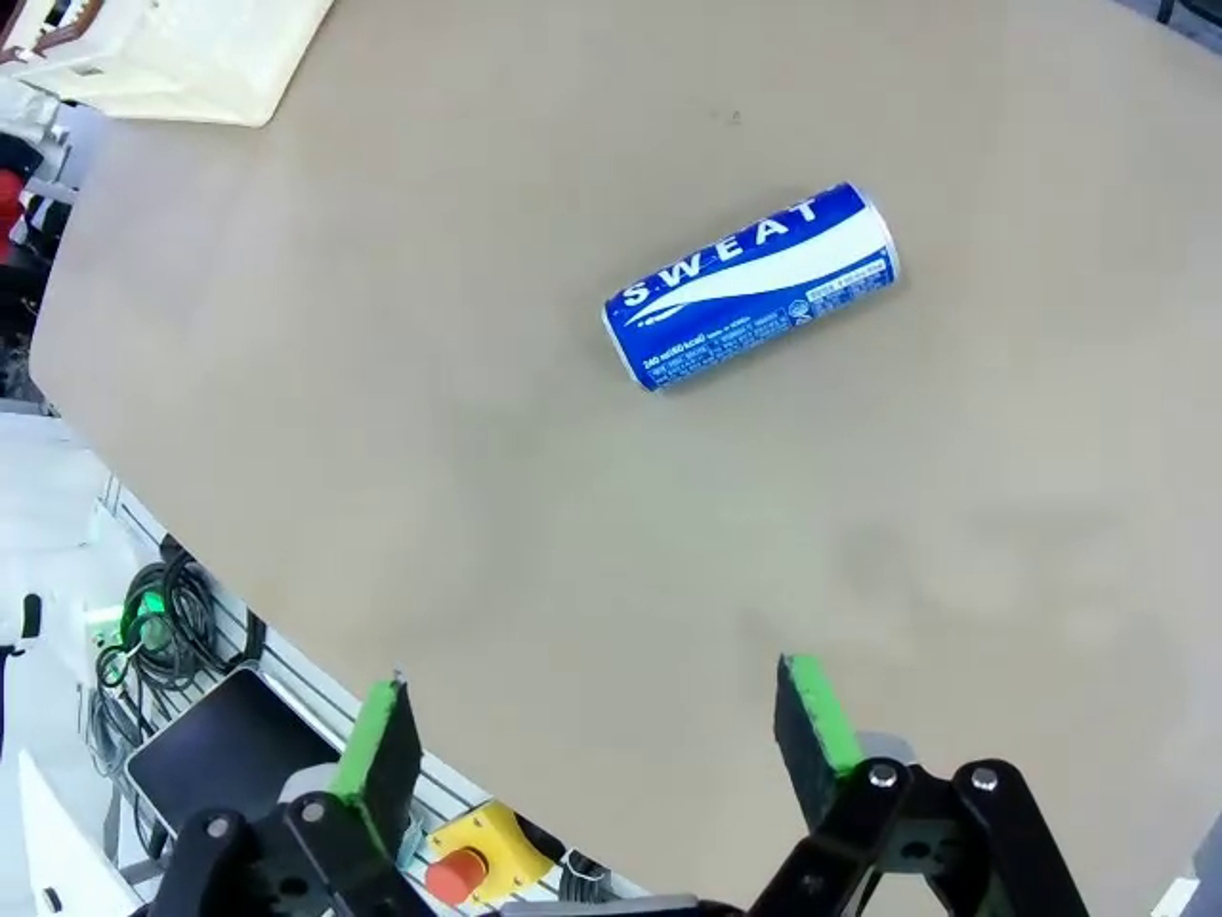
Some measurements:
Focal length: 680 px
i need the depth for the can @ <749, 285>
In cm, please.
28
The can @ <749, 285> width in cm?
5
